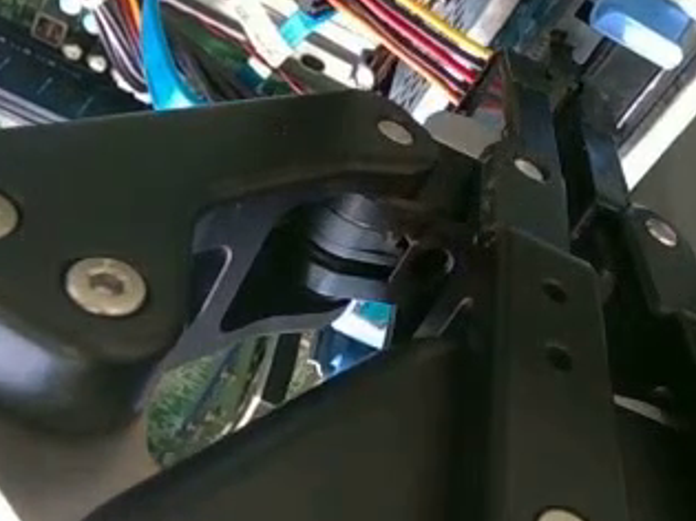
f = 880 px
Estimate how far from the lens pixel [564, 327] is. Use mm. 88
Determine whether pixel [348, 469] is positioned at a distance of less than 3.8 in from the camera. yes
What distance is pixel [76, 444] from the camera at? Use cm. 7.7
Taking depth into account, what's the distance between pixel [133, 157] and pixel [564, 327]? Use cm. 4.7
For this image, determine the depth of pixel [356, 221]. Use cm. 11.2
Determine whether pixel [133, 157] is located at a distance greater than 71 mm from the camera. yes
